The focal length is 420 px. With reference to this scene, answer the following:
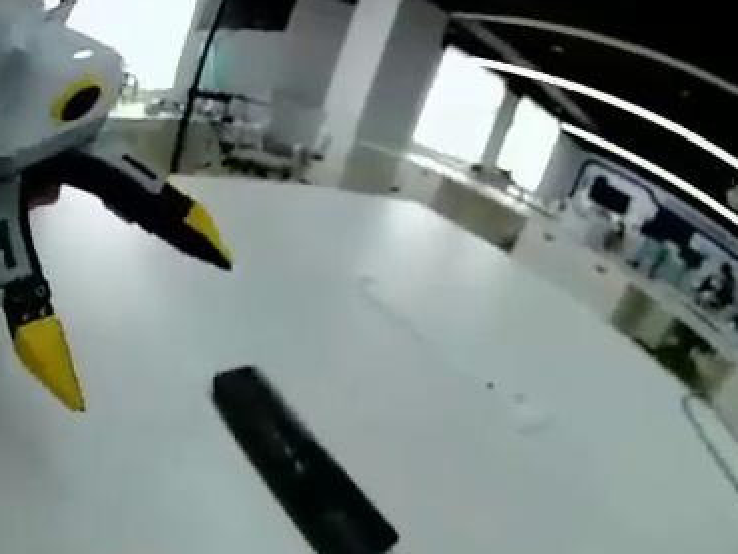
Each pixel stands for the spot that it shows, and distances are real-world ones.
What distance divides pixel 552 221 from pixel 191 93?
2.237m

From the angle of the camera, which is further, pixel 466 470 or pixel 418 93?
pixel 418 93

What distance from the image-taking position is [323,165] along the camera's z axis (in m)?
3.929

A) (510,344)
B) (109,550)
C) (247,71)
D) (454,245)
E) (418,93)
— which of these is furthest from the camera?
(418,93)

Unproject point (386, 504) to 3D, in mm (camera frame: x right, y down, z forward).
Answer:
(11, 127, 214)

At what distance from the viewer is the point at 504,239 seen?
3.477 metres

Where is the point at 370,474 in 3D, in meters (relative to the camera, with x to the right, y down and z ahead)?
(0.001, 0.117, 0.233)

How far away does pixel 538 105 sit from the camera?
470.6 cm

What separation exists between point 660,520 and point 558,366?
24.0 centimetres

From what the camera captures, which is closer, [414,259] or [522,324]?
[522,324]

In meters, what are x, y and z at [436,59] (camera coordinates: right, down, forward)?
(0.692, -2.300, 3.969)

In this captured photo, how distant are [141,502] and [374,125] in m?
4.106

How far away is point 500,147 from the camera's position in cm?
487.9

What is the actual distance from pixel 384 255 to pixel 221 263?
39.3 centimetres

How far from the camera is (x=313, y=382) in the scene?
0.977ft

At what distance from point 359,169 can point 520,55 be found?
2.486 metres

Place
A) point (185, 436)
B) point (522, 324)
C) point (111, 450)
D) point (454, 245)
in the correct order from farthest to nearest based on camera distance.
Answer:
point (454, 245), point (522, 324), point (185, 436), point (111, 450)

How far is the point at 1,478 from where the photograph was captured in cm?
13.5

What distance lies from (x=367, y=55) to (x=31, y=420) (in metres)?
4.211

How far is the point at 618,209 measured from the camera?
4.294m

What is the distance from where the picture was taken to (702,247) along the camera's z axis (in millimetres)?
3629

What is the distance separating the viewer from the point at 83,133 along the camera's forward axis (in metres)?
0.181

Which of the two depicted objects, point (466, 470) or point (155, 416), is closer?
point (155, 416)
